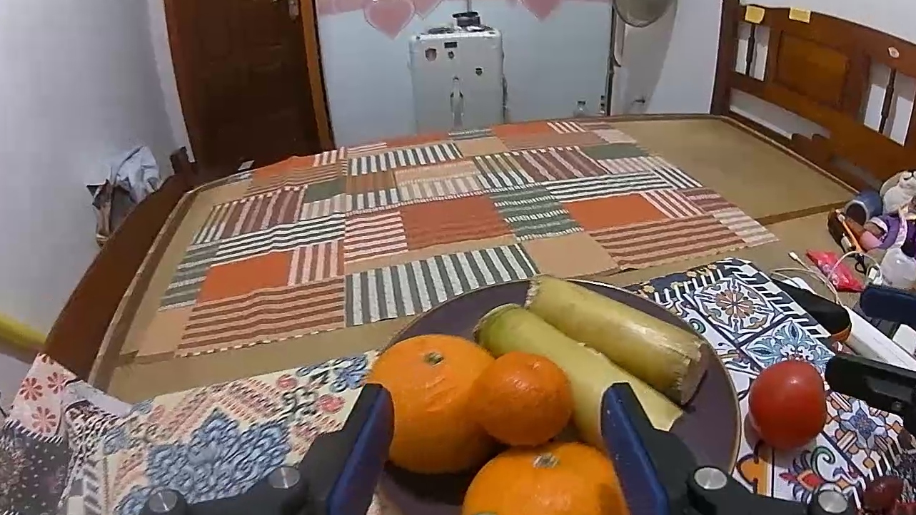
Rotate the picture 90 degrees clockwise. Does the red tomato near x=787, y=402 end up below or above the sticker orange near x=545, y=509?
=> below
In the camera's image, would moving the red tomato near x=787, y=402 straight to the left head it toward the small orange near x=523, y=398?
=> yes
Of the two sideways gaps around the dark round plate near x=723, y=399, is the gap to the left border the smaller one?
=> no
